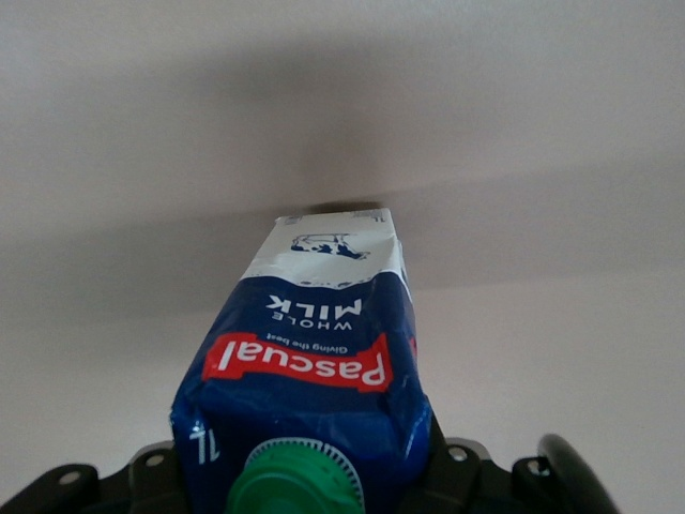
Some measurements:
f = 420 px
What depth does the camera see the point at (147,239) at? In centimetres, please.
31.0 cm
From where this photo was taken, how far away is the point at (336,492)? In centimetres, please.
9.1 cm
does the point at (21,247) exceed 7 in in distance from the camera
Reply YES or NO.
YES
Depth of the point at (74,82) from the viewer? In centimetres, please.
25.6 cm
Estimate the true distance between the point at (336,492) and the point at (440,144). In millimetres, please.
221 mm
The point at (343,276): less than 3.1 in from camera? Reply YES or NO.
NO
